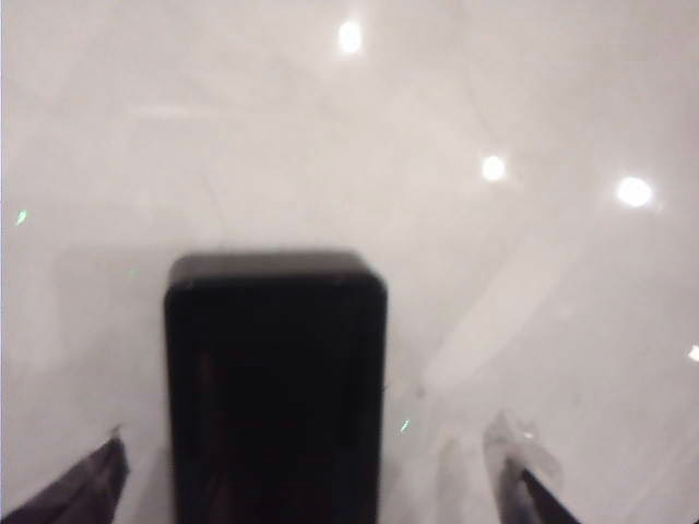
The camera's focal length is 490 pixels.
Now find how far the spot at pixel (3, 143) is from the spot at pixel (2, 103). Report lengths in cm. No need to be exact.

1 cm

Depth estimate for the spot at pixel (3, 143), please.
[1] 36 cm
[2] 15 cm
[3] 23 cm
[4] 57 cm

[2] 15 cm

What's the range from the camera to the spot at pixel (2, 103)?
[1] 14 cm
[2] 9 cm

[1] 14 cm

